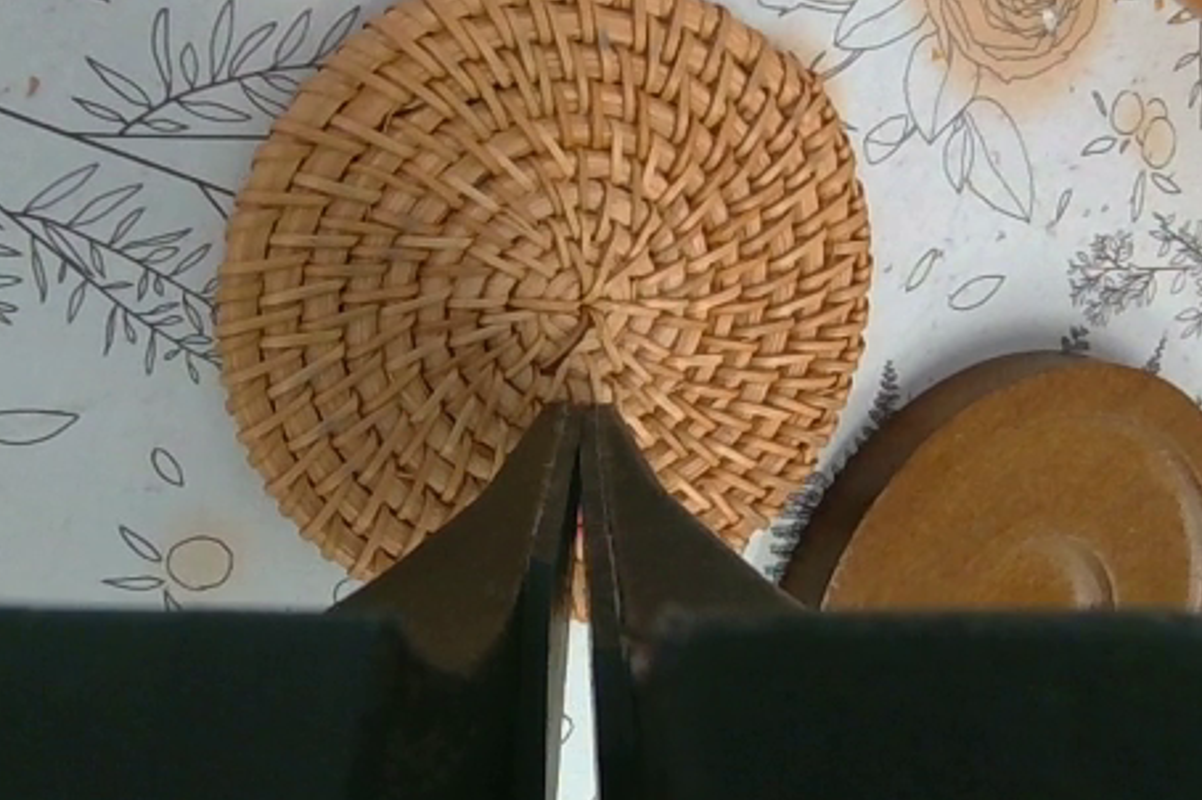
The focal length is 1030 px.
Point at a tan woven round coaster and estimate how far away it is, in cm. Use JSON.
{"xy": [554, 189], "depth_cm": 14.3}
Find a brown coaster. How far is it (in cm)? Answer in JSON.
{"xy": [1049, 480], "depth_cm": 18.6}
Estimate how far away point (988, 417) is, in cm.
17.5
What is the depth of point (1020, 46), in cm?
17.8
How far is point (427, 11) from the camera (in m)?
0.13
